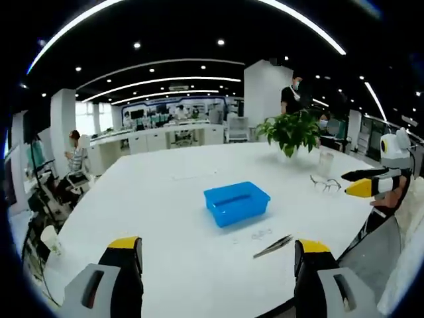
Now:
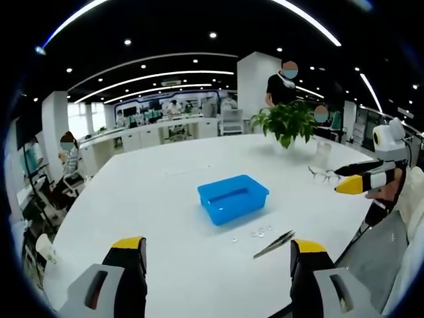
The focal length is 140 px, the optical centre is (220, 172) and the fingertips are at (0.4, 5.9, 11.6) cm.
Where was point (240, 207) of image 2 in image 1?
[243, 211]
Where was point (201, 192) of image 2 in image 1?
[207, 196]
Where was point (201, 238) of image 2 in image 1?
[203, 239]
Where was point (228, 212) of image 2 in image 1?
[231, 216]
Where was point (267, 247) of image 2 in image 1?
[267, 249]
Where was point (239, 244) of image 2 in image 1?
[240, 245]
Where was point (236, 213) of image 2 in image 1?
[239, 217]
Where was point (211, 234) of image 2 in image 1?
[214, 236]
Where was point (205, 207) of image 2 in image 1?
[210, 210]
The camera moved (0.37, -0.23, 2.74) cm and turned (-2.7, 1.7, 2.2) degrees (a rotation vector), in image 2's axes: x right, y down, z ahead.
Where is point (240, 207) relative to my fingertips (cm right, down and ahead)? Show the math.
Same point in image 1: (243, 211)
Lens distortion: small
Corrected for the turn = (243, 211) rotated by (2.7, -1.7, -2.2) degrees = (240, 203)
Disparity in y = 203 − 207 = -4 px, too small to triangulate
Depth by eye ≈ 33.5 cm
Right of the camera ≈ 4.9 cm
Down from the camera ≈ 8.5 cm
From the fingertips = (right, down, depth) − fingertips = (4.9, 8.5, 33.5) − (0.4, 5.9, 11.6) = (4.5, 2.6, 21.9) cm
Would the fingertips close on that exact spot? no
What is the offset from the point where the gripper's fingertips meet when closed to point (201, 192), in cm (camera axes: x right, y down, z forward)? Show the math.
Same point in image 1: (207, 196)
Lens distortion: small
Corrected for the turn = (207, 196) rotated by (2.7, -1.7, -2.2) degrees = (204, 190)
Disparity in x = 204 − 201 = 3 px, too small to triangulate
Depth by eye ≈ 37.4 cm
Right of the camera = (x − centre x) × depth ÷ focal length = (201 − 220) × 37.4 ÷ 140 = -5.1 cm
Down from the camera = (y − centre y) × depth ÷ focal length = (192 − 172) × 37.4 ÷ 140 = 5.3 cm
From the fingertips = (right, down, depth) − fingertips = (-5.1, 5.3, 37.4) − (0.4, 5.9, 11.6) = (-5.5, -0.6, 25.8) cm
Would the fingertips close on that exact spot? no
